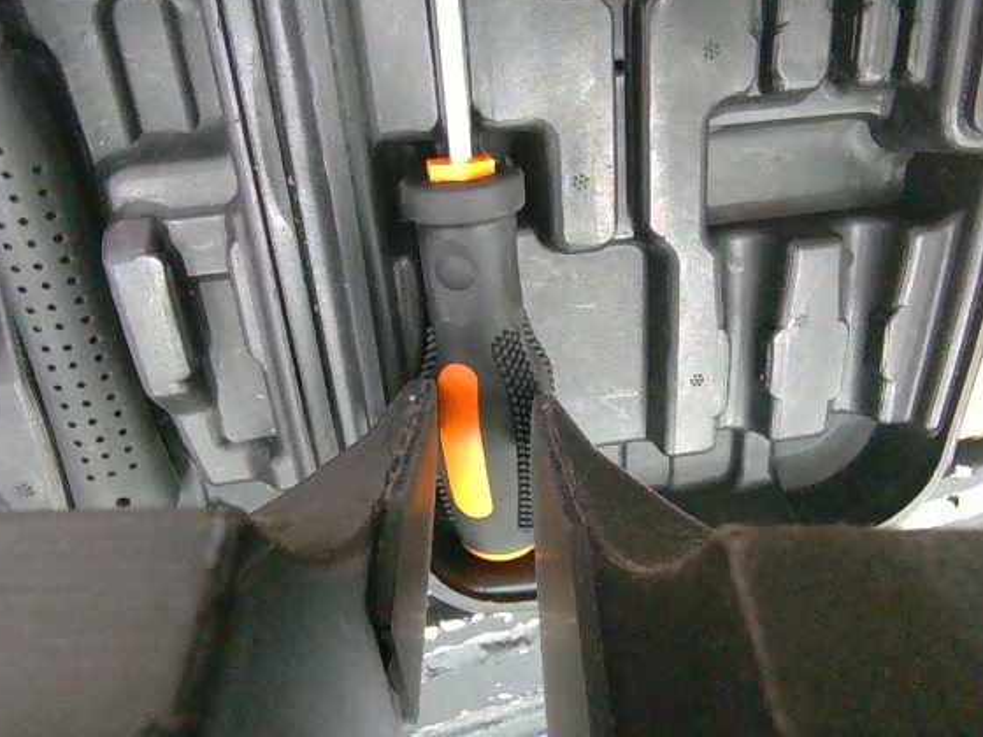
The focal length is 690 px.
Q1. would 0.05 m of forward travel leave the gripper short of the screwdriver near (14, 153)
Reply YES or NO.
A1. NO.

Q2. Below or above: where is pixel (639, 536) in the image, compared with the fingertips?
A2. Below.

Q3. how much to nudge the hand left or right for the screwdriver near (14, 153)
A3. Left 0.089 m.

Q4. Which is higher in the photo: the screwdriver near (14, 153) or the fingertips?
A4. The screwdriver near (14, 153).

